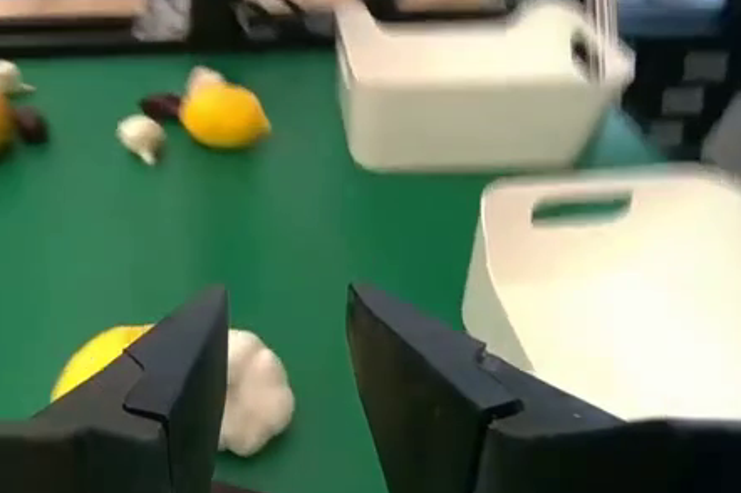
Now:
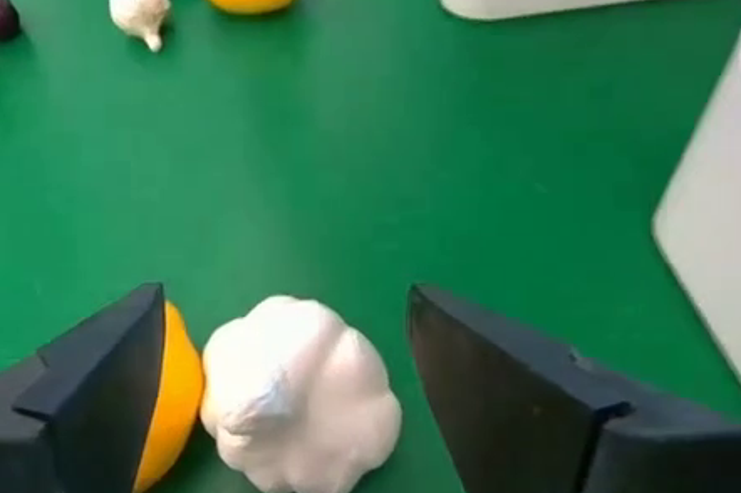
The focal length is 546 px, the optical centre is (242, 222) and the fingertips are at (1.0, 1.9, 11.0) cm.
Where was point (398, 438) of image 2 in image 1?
[292, 413]
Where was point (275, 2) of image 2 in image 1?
[238, 143]
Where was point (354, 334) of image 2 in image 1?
[268, 350]
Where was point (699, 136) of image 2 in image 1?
[473, 257]
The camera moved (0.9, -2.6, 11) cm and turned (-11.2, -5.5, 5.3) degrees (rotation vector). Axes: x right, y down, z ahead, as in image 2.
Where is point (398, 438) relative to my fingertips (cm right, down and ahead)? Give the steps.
In image 1: (292, 413)
Lens distortion: small
Corrected for the turn = (292, 413) rotated by (11.2, 5.5, -5.3) degrees = (354, 294)
Disparity in y = 294 - 438 = -144 px
Pixels from centre = 294 - 222 = 72 px
Depth = (focal length * move down - pixels from centre * move ahead) / disparity = (546 * (-2.6) - 72 * 11) / (-144) = (-1419.6 - 792) / (-144) = -2211.6 / (-144) = 15.4 cm
Right of the camera = (x - centre x) * depth / focal length = (398 - 242) * 15.4 / 546 = 4.4 cm
Down from the camera = (y - centre y) * depth / focal length = (438 - 222) * 15.4 / 546 = 6.1 cm
Offset = (right, down, depth) - fingertips = (4.4, 6.1, 15.4) - (1.0, 1.9, 11.0) = (3.4, 4.2, 4.4) cm
Between the fingers? no
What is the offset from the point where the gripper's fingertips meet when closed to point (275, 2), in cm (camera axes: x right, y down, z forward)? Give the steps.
In image 1: (238, 143)
Lens distortion: small, but the shift is too small to rely on once the turn is undone
Depth: about 30.1 cm
Right of the camera = (x - centre x) * depth / focal length = (275 - 242) * 30.1 / 546 = 1.8 cm
Down from the camera = (y - centre y) * depth / focal length = (2 - 222) * 30.1 / 546 = -12.1 cm
Offset = (right, down, depth) - fingertips = (1.8, -12.1, 30.1) - (1.0, 1.9, 11.0) = (0.8, -14.0, 19.1) cm
Between the fingers? no
